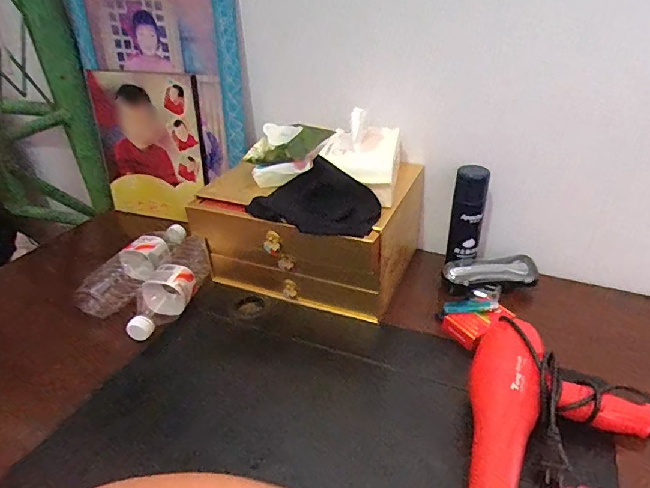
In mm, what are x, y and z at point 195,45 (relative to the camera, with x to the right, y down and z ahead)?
(-227, -351, 790)

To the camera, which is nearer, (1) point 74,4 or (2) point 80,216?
(1) point 74,4

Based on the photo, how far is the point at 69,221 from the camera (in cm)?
122.1

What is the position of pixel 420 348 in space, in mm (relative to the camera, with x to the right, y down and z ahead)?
(136, 148, 618)

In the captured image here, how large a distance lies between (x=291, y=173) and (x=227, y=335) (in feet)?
0.851

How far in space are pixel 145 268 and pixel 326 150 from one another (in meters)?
0.402

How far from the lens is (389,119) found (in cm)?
101.9

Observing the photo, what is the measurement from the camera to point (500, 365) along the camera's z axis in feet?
1.589

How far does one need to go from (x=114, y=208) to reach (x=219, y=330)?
511 mm

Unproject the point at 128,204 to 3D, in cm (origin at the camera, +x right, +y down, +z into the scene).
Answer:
(-43.2, -8.7, 99.2)

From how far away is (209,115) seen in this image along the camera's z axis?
861mm

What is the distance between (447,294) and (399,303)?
159 millimetres

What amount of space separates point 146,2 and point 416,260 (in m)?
0.688

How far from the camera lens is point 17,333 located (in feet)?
2.396

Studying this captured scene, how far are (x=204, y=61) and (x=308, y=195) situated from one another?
37.5cm

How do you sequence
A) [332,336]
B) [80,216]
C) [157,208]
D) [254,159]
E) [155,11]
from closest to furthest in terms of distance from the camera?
[332,336] → [254,159] → [155,11] → [157,208] → [80,216]

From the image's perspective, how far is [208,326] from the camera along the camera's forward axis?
0.666 metres

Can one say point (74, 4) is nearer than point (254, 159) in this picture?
No

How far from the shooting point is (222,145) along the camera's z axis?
888 mm

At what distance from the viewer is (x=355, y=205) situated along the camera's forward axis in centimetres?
58.9

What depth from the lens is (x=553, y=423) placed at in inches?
17.75

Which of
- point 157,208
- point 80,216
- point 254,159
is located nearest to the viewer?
point 254,159

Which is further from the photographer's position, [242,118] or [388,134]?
[242,118]
